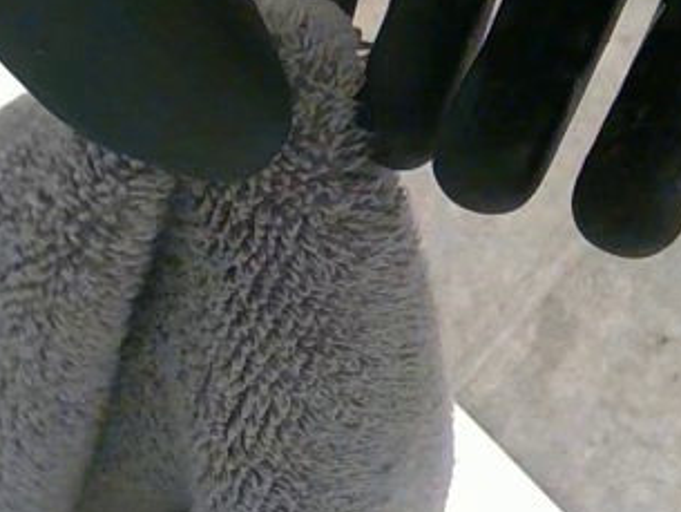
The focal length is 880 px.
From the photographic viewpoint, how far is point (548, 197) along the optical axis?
695 mm

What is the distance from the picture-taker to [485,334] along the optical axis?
72.1 cm

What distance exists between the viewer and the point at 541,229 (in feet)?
2.287

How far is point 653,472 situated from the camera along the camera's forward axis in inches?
25.52

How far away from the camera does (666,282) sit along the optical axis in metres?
0.645

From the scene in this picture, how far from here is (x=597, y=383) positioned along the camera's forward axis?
26.41 inches

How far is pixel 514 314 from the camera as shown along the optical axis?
0.708 metres

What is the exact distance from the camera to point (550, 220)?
27.31 inches

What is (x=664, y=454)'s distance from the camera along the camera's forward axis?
0.643m
